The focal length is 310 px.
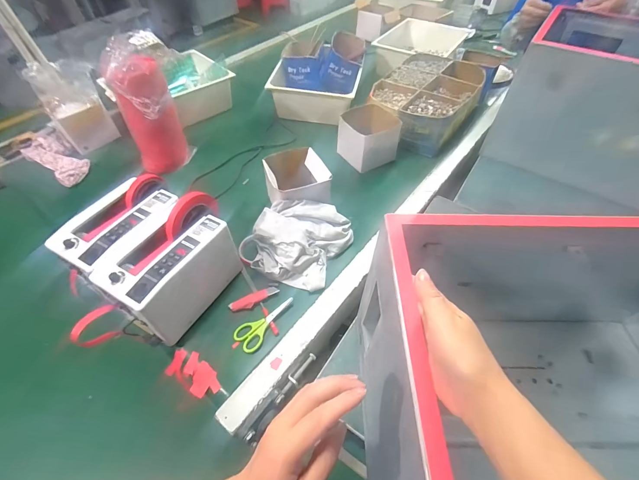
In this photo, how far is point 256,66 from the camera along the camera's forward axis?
4.673ft

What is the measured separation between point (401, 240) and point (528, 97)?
2.308ft

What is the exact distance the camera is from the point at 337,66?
106.4 cm

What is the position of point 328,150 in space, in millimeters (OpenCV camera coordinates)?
(28, -269, 948)

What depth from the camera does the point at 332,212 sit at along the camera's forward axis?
0.716m

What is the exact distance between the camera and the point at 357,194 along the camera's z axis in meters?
0.882

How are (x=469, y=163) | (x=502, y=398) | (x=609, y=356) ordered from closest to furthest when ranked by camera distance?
(x=502, y=398)
(x=609, y=356)
(x=469, y=163)

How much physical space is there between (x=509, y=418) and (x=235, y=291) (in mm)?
547

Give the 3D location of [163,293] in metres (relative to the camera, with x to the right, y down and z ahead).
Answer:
(-0.257, 0.087, 0.516)

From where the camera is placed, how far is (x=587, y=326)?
23.18 inches

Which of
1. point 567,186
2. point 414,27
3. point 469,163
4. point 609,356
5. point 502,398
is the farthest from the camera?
point 414,27

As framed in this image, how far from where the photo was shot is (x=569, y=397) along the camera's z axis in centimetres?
54.1

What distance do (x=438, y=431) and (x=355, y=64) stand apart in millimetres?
1108

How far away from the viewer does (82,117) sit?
92.9cm

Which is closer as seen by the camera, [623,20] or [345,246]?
[345,246]

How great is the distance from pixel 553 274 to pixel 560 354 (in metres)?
0.181

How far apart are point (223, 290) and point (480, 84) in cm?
97.7

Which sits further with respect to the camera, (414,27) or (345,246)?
(414,27)

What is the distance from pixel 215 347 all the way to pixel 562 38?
1215 mm

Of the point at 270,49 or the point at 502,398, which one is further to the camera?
the point at 270,49

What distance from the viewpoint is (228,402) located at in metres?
0.521

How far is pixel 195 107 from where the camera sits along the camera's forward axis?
3.285 feet

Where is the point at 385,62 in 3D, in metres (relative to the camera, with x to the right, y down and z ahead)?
(0.264, -0.704, 1.244)
